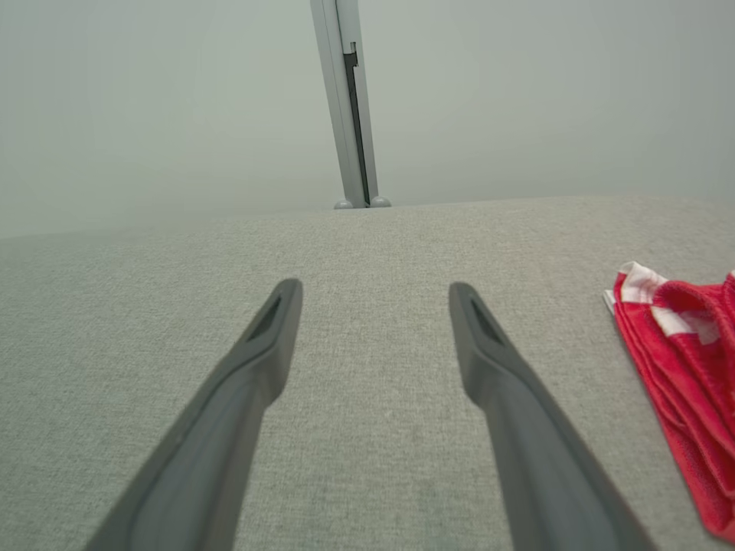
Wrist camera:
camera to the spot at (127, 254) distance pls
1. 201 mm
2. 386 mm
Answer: 2
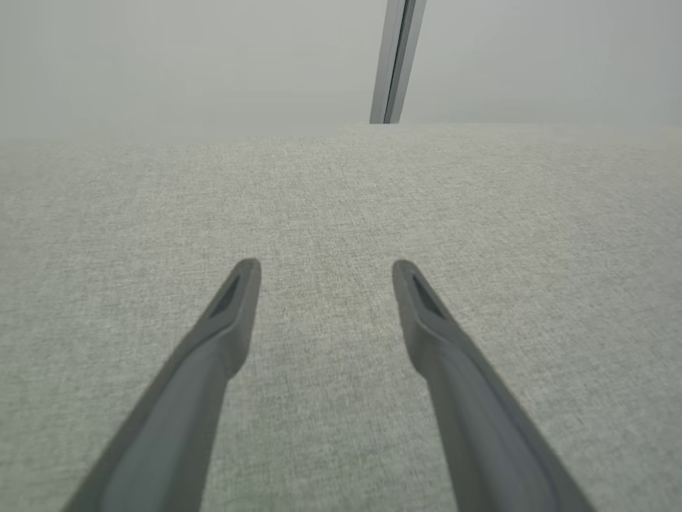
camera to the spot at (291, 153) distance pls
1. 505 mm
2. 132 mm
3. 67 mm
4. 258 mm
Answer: 4
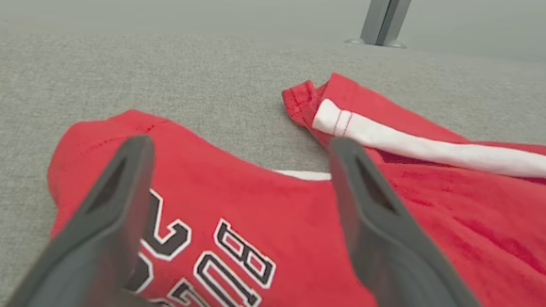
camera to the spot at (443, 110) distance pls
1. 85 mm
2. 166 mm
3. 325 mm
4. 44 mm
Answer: 3
